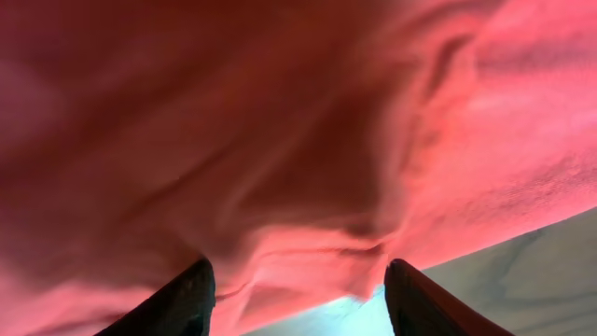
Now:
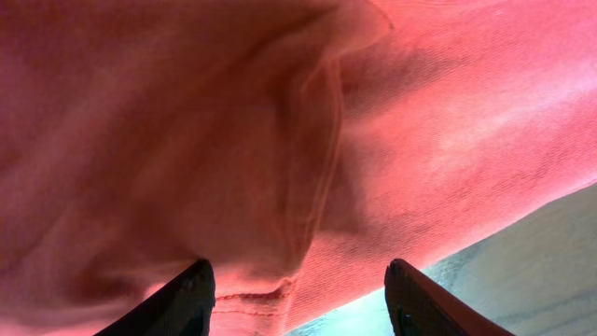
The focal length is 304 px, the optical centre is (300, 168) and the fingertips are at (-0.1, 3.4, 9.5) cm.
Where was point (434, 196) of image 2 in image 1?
[520, 177]
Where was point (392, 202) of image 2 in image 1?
[481, 178]
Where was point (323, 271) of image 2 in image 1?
[414, 235]
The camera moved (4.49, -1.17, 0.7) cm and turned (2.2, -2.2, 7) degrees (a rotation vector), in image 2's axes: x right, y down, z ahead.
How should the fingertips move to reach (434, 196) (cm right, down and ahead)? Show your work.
Same point in image 1: (520, 177)
Lens distortion: small
With the camera's turn undone = (520, 177) rotated by (-2.2, 2.2, -7) degrees = (538, 161)
Disparity in x = 538 - 434 = 104 px
Pixels from centre = 538 - 300 = 238 px
Depth = (focal length * move right - pixels from centre * move ahead) / disparity = (304 * 4.49 - 238 * 0.7) / 104 = (1364.96 - 166.6) / 104 = 1198.36 / 104 = 11.5 cm
Right of the camera = (x - centre x) * depth / focal length = (434 - 300) * 11.5 / 304 = 5.1 cm
Down from the camera = (y - centre y) * depth / focal length = (196 - 168) * 11.5 / 304 = 1.1 cm
From the fingertips = (right, down, depth) - fingertips = (5.1, 1.1, 11.5) - (-0.1, 3.4, 9.5) = (5.2, -2.3, 2.0) cm
Would closing now pinch that exact spot? no
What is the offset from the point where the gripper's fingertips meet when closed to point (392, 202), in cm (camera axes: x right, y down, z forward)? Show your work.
Same point in image 1: (481, 178)
Lens distortion: small
With the camera's turn undone = (481, 178) rotated by (-2.2, 2.2, -7) degrees = (498, 167)
Disparity in x = 498 - 392 = 106 px
Pixels from centre = 498 - 300 = 198 px
Depth = (focal length * move right - pixels from centre * move ahead) / disparity = (304 * 4.49 - 198 * 0.7) / 106 = (1364.96 - 138.6) / 106 = 1226.36 / 106 = 11.6 cm
Right of the camera = (x - centre x) * depth / focal length = (392 - 300) * 11.6 / 304 = 3.5 cm
Down from the camera = (y - centre y) * depth / focal length = (202 - 168) * 11.6 / 304 = 1.3 cm
From the fingertips = (right, down, depth) - fingertips = (3.5, 1.3, 11.6) - (-0.1, 3.4, 9.5) = (3.6, -2.1, 2.1) cm
Would closing now pinch that exact spot? no
